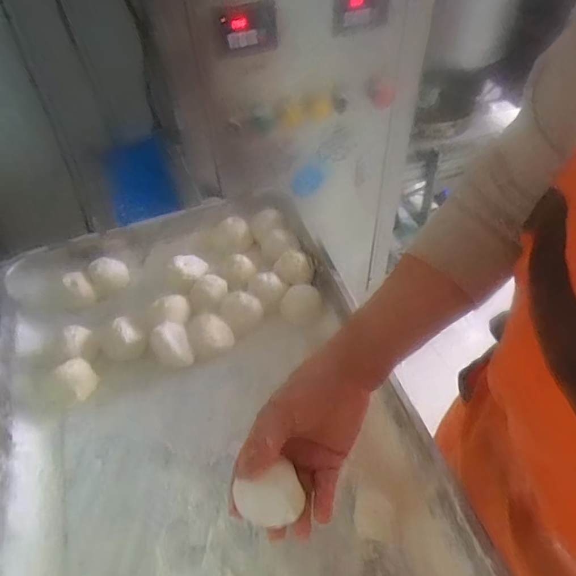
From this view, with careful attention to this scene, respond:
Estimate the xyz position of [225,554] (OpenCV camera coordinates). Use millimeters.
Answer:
(-53, 228, 387)

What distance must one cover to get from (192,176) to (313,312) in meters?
0.472

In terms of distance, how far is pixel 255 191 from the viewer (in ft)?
3.102

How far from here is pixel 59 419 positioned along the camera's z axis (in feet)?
1.533

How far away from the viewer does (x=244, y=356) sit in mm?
502

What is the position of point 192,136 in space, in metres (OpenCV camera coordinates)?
(-0.166, -0.263, 0.787)

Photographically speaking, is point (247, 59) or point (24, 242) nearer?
point (247, 59)

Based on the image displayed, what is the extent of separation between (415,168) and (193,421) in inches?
41.05

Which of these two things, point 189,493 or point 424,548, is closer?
point 424,548

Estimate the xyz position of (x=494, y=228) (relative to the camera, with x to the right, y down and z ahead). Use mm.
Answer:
(153, -44, 337)

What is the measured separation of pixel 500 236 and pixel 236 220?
1.133ft

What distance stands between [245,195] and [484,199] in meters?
0.660

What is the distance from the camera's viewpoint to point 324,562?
380 millimetres

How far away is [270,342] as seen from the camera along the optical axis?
0.514 metres

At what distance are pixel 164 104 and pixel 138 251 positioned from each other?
664 millimetres

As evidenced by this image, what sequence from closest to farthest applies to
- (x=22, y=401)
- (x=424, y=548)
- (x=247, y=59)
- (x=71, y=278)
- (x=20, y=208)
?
(x=424, y=548) → (x=22, y=401) → (x=71, y=278) → (x=247, y=59) → (x=20, y=208)

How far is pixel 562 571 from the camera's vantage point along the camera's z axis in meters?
0.337

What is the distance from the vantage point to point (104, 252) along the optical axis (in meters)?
0.587

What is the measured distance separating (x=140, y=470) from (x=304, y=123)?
2.107 ft

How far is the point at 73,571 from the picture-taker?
384mm

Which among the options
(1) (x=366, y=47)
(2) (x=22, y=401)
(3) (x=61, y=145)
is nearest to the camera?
(2) (x=22, y=401)

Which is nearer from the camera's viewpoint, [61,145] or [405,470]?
[405,470]

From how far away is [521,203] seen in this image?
0.317 metres
